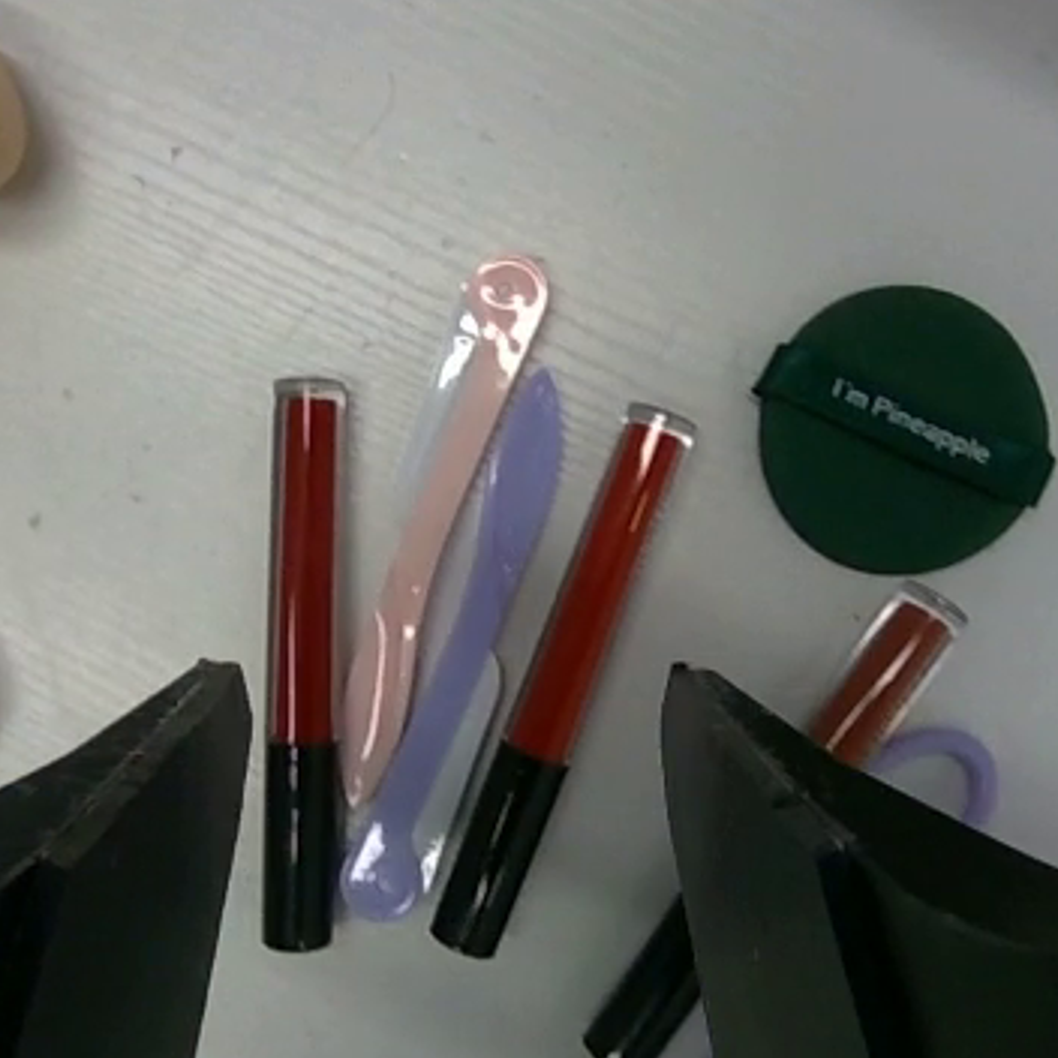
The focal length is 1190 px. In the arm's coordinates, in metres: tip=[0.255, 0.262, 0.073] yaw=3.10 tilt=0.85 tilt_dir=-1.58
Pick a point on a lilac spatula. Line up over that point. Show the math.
Lilac spatula: at (518, 497)
Going straight down, the gripper lands at: (468, 637)
Offset right in the picture ≈ 0.010 m
Offset up in the picture ≈ 0.026 m
Picture right, in the arm's axes = (cos(yaw), sin(yaw)) = (cos(3.10), sin(3.10)) = (-0.999, 0.042)
Picture up, in the arm's axes = (-sin(yaw), cos(yaw)) = (-0.042, -0.999)
Move = offset right × picture right + offset up × picture up = 0.010 × (-0.999, 0.042) + 0.026 × (-0.042, -0.999) = (-0.011, -0.026) m
Target = tip + move = (0.255, 0.262) + (-0.011, -0.026) = (0.244, 0.236) m
Length of the move = √((-0.011)² + (-0.026)²) = 0.028 m
Lined up to begin with (within 0.02 m)? 0.028 ≥ 0.02, so no
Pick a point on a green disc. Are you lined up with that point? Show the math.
Green disc: at (906, 428)
Going straight down, the gripper lands at: (468, 637)
Offset right in the picture ≈ 0.078 m
Offset up in the picture ≈ 0.038 m
Picture right, in the arm's axes = (cos(yaw), sin(yaw)) = (cos(3.10), sin(3.10)) = (-0.999, 0.042)
Picture up, in the arm's axes = (-sin(yaw), cos(yaw)) = (-0.042, -0.999)
Move = offset right × picture right + offset up × picture up = 0.078 × (-0.999, 0.042) + 0.038 × (-0.042, -0.999) = (-0.080, -0.035) m
Target = tip + move = (0.255, 0.262) + (-0.080, -0.035) = (0.175, 0.227) m
Length of the move = √((-0.080)² + (-0.035)²) = 0.087 m
Lined up (within 0.02 m)? 0.087 ≥ 0.02, so no
